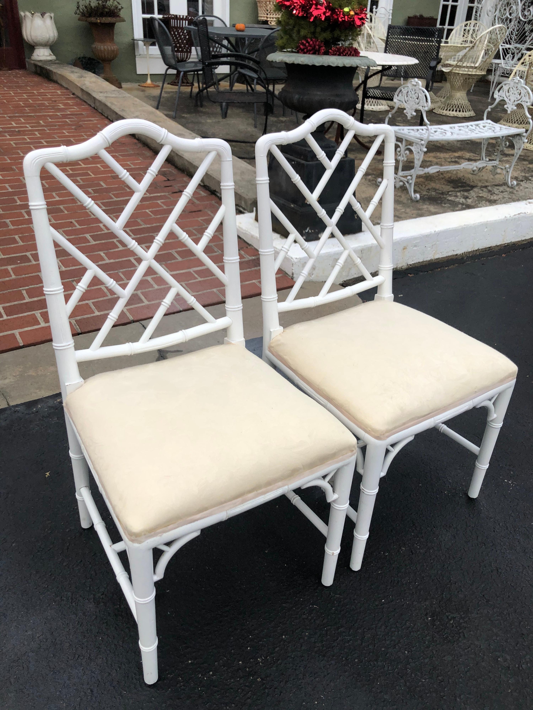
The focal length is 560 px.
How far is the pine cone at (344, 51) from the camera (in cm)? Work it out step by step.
Endpoints: (328, 51), (359, 52)
Physical span ≈ 16.9 cm
Apparent span = √((359 − 328)² + (52 − 51)²) = 31 px
Distance = focal length × physical span / apparent span = 560 × 16.9 / 31 = 305.3 cm
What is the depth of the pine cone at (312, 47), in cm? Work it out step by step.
Endpoints: (297, 46), (325, 48)
Physical span ≈ 15.3 cm
Apparent span = √((325 − 297)² + (48 − 46)²) = 28 px
Distance = focal length × physical span / apparent span = 560 × 15.3 / 28 = 306.0 cm
